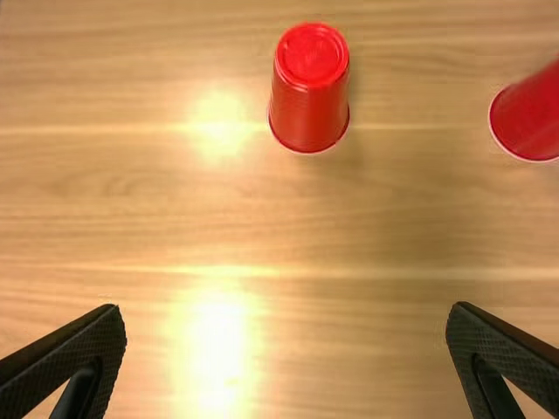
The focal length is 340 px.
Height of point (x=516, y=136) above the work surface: 2.2 cm
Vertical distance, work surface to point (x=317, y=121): 6.2 cm
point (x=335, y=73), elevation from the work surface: 11.2 cm
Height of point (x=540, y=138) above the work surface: 3.7 cm
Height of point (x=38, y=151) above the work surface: 0.0 cm
